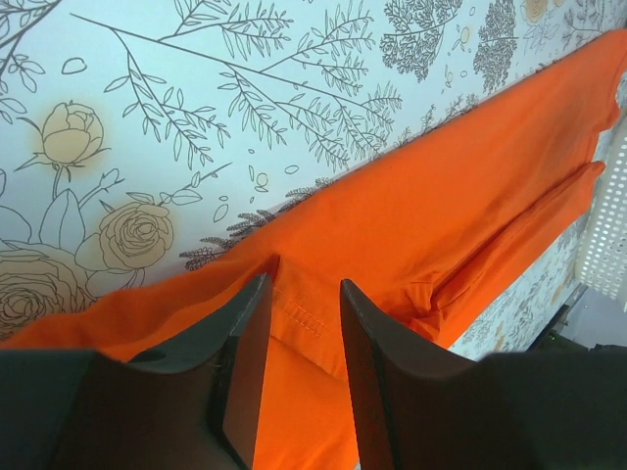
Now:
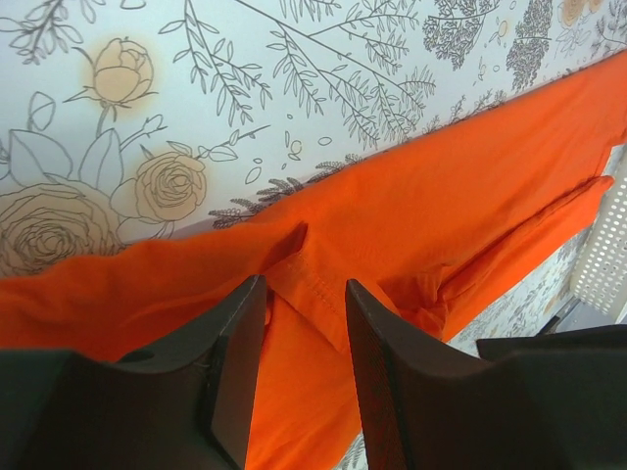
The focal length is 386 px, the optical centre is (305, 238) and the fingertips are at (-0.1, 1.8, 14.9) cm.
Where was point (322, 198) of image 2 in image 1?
[296, 225]
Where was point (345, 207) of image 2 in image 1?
[320, 230]
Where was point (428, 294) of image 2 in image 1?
[420, 303]
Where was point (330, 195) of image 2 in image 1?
[304, 221]
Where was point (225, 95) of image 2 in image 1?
[181, 140]
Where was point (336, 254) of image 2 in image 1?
[315, 279]
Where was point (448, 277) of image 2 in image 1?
[440, 284]
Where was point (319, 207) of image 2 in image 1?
[294, 234]
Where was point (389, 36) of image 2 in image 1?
[345, 59]
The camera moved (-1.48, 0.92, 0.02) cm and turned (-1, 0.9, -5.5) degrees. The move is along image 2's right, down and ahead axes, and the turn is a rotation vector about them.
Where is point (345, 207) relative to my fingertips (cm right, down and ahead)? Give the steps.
Match in image 1: (320, 230)
Lens distortion: small
With the camera's turn undone = (320, 230) rotated by (1, -0.9, 5.5) degrees = (315, 224)
Parallax in x = 315 - 345 = -30 px
Pixels from centre = 315 - 305 = 10 px
Depth = (focal length · move right - pixels from centre · move ahead) / parallax = (386 · (-1.48) - 10 · 0.02) / (-30) = (-571.28 - 0.2) / (-30) = -571.48 / (-30) = 19.0 cm
Right of the camera = (x - centre x) · depth / focal length = (345 - 305) · 19.0 / 386 = 2.0 cm
Down from the camera = (y - centre y) · depth / focal length = (207 - 238) · 19.0 / 386 = -1.5 cm
From the fingertips = (right, down, depth) - fingertips = (2.0, -1.5, 19.0) - (-0.1, 1.8, 14.9) = (2.1, -3.3, 4.1) cm
If I closed now, would that point be between the fingertips? no
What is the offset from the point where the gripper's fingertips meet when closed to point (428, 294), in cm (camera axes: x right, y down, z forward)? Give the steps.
Match in image 1: (420, 303)
Lens distortion: small
With the camera's turn undone = (420, 303) rotated by (1, -0.9, 5.5) degrees = (407, 306)
Parallax in x = 407 - 428 = -21 px
Pixels from centre = 407 - 305 = 102 px
Depth = (focal length · move right - pixels from centre · move ahead) / parallax = (386 · (-1.48) - 102 · 0.02) / (-21) = (-571.28 - 2.04) / (-21) = -573.32 / (-21) = 27.3 cm
Right of the camera = (x - centre x) · depth / focal length = (428 - 305) · 27.3 / 386 = 8.7 cm
Down from the camera = (y - centre y) · depth / focal length = (294 - 238) · 27.3 / 386 = 4.0 cm
From the fingertips = (right, down, depth) - fingertips = (8.7, 4.0, 27.3) - (-0.1, 1.8, 14.9) = (8.8, 2.2, 12.4) cm
If I closed now, would that point be between the fingertips? no
